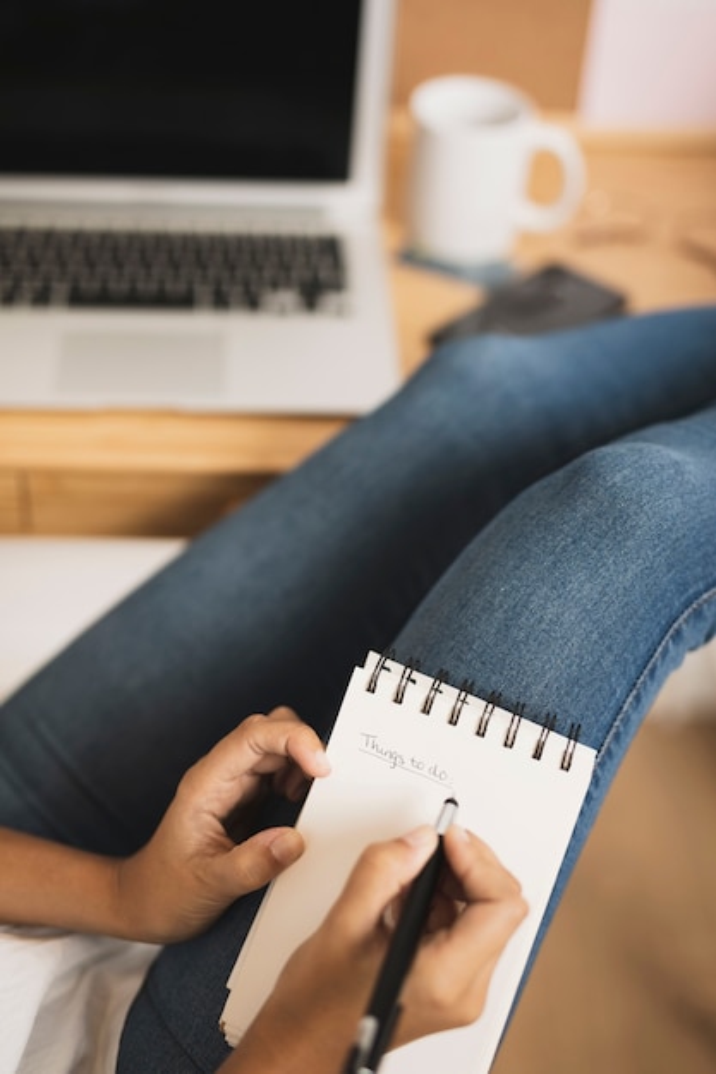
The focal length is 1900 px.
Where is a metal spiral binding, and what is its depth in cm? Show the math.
Position in the image: (466, 699)
Edge pixels: (375, 668), (576, 750)
Size in pixels = √((576 − 375)² + (750 − 668)²) = 217 px
Actual size ≈ 7.6 cm
Distance from the camera = focal length × actual size / size in pixels = 1900 × 7.6 / 217 = 66.5 cm
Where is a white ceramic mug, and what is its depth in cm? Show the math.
Position in the image: (481, 170)
Edge pixels: (479, 263), (481, 78)
Size in pixels = √((481 − 479)² + (263 − 78)²) = 185 px
Actual size ≈ 10.4 cm
Distance from the camera = focal length × actual size / size in pixels = 1900 × 10.4 / 185 = 106.8 cm
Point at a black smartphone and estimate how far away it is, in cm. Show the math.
Position in the image: (536, 306)
Edge pixels: (431, 333), (620, 292)
Size in pixels = √((620 − 431)² + (333 − 292)²) = 193 px
Actual size ≈ 10.6 cm
Distance from the camera = focal length × actual size / size in pixels = 1900 × 10.6 / 193 = 104.4 cm
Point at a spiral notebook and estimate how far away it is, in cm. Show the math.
Position in the image: (407, 791)
Edge pixels: (236, 1042), (497, 699)
Size in pixels = √((497 − 236)² + (1042 − 699)²) = 431 px
Actual size ≈ 14.7 cm
Distance from the camera = focal length × actual size / size in pixels = 1900 × 14.7 / 431 = 64.8 cm
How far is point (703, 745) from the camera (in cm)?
122.3
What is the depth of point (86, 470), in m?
0.928
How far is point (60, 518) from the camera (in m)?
0.964
